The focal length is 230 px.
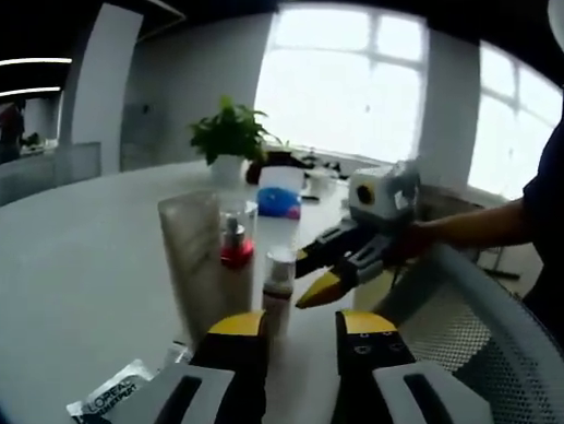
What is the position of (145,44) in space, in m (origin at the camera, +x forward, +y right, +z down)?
(2.279, -2.052, -2.445)

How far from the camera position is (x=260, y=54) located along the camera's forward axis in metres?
2.049

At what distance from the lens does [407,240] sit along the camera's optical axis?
0.265 metres

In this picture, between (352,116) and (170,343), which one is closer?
(170,343)

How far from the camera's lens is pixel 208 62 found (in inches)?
86.21

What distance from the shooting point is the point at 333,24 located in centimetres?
179.0

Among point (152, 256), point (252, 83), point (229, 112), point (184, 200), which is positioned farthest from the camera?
point (252, 83)

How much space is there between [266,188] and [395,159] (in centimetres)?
179.1

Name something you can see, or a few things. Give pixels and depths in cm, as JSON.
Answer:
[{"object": "white tub", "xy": [280, 179], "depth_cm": 67.1}, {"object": "red-collared pump bottle", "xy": [237, 245], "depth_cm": 18.6}, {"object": "tall translucent tube", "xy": [190, 261], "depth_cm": 13.1}, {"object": "plant", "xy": [228, 136], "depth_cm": 89.3}, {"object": "small white-capped bottle", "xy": [277, 285], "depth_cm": 21.0}]

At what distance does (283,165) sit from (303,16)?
1990 mm

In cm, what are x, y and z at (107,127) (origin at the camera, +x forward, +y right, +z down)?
(194.1, -199.9, -95.3)

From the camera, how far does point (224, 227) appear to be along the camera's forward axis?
173mm

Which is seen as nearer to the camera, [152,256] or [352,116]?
[152,256]

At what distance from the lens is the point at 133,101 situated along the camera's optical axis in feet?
8.242

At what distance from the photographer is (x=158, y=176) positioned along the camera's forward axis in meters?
0.979

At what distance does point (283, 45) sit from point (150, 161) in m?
2.170

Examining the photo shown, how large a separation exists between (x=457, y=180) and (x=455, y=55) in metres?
1.333

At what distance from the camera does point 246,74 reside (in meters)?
2.143
